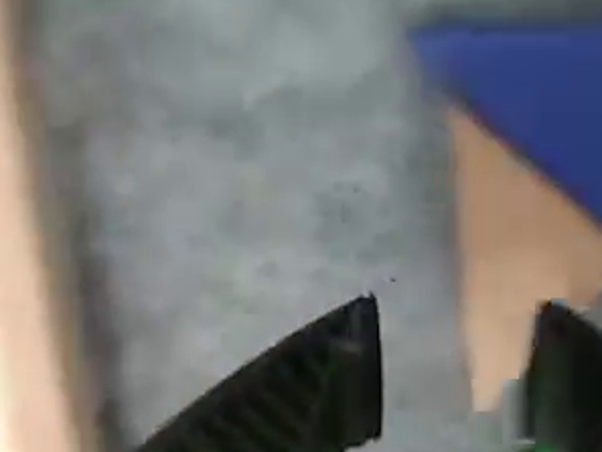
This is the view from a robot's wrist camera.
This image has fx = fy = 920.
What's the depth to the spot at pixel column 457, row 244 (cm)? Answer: About 13.8 cm.
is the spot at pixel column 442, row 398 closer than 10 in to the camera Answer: Yes.
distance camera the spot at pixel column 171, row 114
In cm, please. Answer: About 13.8 cm.
